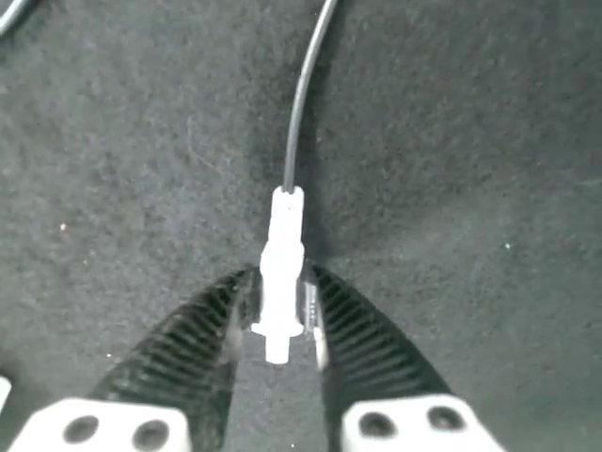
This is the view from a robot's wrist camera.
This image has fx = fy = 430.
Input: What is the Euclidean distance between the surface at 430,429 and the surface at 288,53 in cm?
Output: 8.2 centimeters.
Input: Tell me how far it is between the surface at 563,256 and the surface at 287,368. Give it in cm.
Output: 9.7 centimeters.
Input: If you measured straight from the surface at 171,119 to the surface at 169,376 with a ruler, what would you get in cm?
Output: 6.0 centimeters.
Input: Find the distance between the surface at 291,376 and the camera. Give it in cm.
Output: 15.8 centimeters.
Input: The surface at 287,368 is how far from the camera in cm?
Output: 15.5 centimeters.
